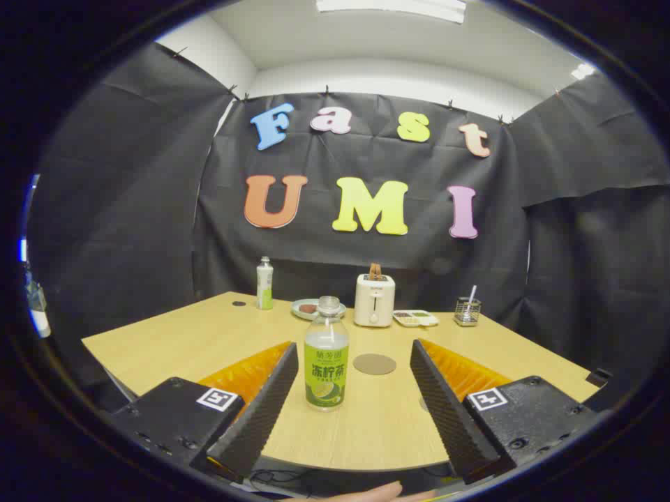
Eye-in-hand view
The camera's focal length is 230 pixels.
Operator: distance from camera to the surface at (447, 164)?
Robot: About 97.9 cm
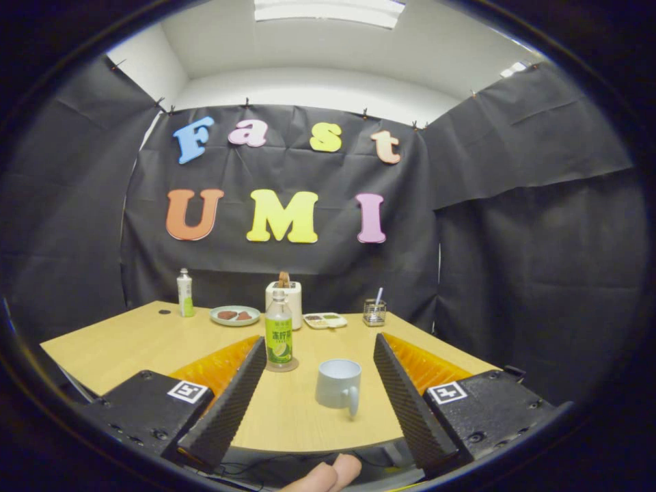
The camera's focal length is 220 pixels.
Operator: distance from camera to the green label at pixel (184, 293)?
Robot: About 68.9 cm
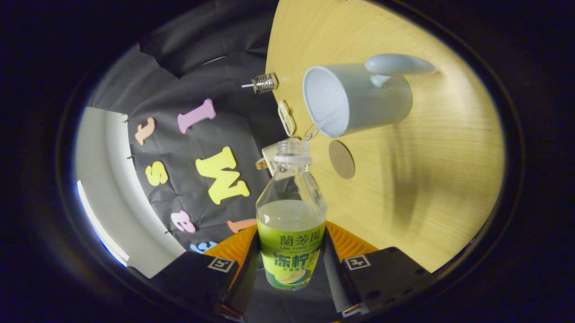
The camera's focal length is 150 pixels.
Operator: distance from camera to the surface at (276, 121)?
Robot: About 79.2 cm
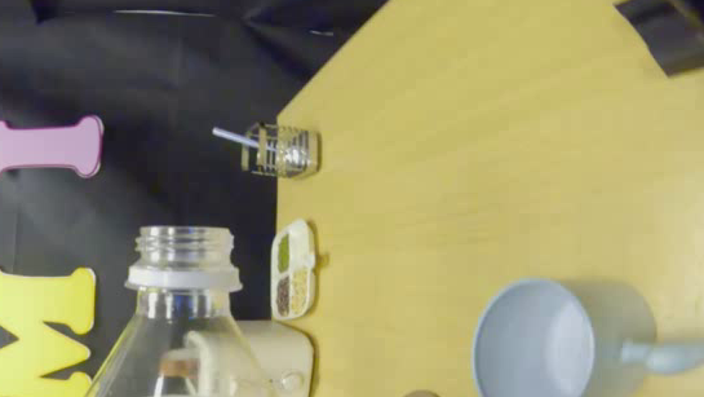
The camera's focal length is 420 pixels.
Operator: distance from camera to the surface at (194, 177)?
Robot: About 82.2 cm
